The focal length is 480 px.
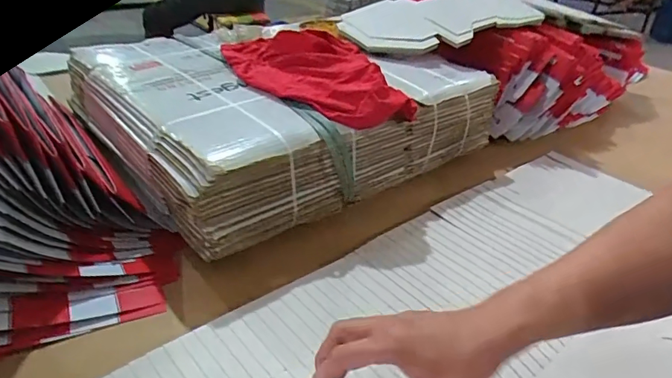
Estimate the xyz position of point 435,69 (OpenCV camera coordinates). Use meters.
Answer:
(0.163, -0.195, 0.789)

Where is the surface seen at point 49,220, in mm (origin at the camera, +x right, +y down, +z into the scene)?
(-293, 32, 493)

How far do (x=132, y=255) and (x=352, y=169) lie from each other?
0.924 ft

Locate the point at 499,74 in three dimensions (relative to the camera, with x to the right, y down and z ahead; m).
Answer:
(0.288, -0.201, 0.846)

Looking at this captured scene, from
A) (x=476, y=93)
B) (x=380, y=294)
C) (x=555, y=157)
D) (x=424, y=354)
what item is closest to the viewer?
(x=424, y=354)

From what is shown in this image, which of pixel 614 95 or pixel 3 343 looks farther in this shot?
pixel 614 95

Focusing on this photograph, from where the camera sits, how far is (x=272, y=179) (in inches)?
21.18

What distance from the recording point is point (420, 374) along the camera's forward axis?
1.090 feet

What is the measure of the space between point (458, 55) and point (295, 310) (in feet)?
1.736

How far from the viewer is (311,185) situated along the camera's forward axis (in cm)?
58.2

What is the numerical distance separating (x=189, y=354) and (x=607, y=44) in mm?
1109

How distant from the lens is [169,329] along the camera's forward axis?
47.7 centimetres

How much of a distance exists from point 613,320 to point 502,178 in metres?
0.452

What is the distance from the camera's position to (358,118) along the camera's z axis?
0.584m

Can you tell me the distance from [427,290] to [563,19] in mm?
779

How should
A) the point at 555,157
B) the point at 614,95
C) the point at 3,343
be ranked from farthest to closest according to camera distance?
the point at 614,95 > the point at 555,157 > the point at 3,343

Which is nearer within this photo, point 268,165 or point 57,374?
point 57,374

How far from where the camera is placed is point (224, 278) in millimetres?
554

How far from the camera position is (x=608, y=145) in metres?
0.973

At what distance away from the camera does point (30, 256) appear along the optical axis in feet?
1.501

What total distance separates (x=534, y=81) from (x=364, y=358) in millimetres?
699

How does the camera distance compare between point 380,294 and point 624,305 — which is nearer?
point 624,305

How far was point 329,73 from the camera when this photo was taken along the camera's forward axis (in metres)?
0.636
